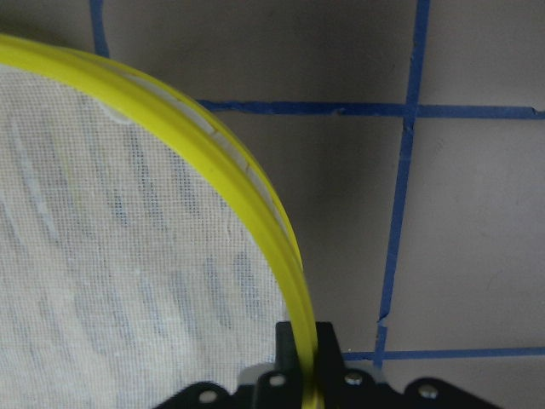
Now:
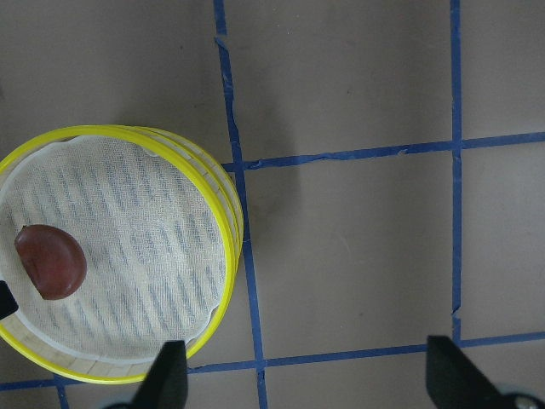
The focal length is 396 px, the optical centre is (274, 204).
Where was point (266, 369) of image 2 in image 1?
hidden
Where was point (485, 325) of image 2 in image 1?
[416, 338]
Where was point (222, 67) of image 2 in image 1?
out of view
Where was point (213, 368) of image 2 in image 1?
hidden
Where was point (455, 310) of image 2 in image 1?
[382, 317]
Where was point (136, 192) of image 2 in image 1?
out of view
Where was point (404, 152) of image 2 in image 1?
[341, 112]
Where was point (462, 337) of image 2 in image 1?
[387, 348]
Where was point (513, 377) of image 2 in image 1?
hidden
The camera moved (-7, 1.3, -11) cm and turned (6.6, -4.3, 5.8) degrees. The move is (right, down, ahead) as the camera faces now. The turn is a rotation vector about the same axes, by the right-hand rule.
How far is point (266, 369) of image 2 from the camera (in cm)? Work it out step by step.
Match in image 1: hidden, so can't triangulate
Depth ≈ 47.6 cm
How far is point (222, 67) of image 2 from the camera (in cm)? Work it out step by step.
Match in image 1: out of view, so can't triangulate
Depth ≈ 40.6 cm
